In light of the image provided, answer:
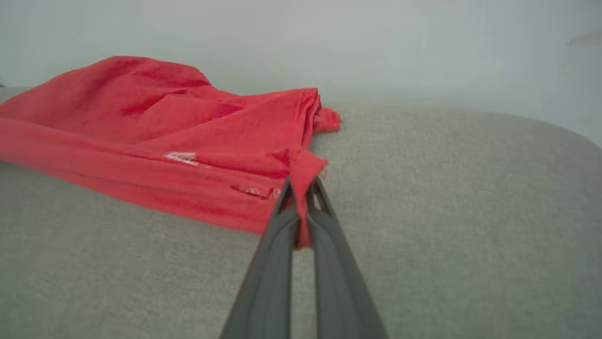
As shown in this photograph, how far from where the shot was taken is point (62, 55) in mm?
456

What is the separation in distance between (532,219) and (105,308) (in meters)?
0.342

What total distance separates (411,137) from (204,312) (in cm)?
24.3

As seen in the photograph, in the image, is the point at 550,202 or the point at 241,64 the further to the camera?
the point at 241,64

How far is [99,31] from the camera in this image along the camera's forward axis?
40.1 cm

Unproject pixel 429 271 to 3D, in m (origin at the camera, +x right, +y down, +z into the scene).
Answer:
(0.094, 0.076, 0.163)

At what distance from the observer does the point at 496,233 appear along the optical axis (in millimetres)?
178

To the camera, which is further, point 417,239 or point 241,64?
point 241,64

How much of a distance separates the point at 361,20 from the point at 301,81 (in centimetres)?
14.2

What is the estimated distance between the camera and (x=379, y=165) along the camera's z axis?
0.221m

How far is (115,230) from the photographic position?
19.0cm

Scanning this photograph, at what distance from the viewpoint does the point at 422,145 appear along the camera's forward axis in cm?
23.6

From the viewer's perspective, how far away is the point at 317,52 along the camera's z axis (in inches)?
14.98

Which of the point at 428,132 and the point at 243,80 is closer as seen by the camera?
the point at 428,132

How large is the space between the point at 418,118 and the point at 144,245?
30.2cm

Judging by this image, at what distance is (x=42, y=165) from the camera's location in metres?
0.226

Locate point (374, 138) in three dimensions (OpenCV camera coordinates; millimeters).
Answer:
(79, -30, 244)

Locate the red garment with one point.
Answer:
[155,141]
